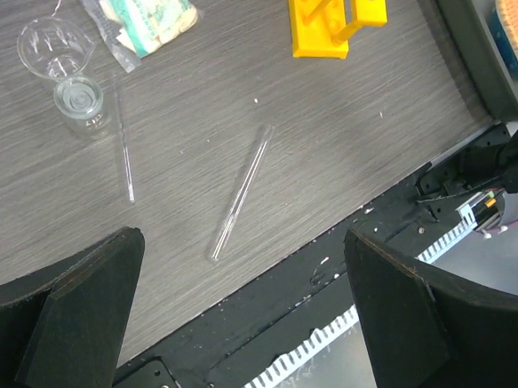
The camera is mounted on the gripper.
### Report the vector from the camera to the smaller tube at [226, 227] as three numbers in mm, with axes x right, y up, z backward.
(-30, -41, -418)

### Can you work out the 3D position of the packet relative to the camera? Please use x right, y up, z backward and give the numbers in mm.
(-121, 193, -373)

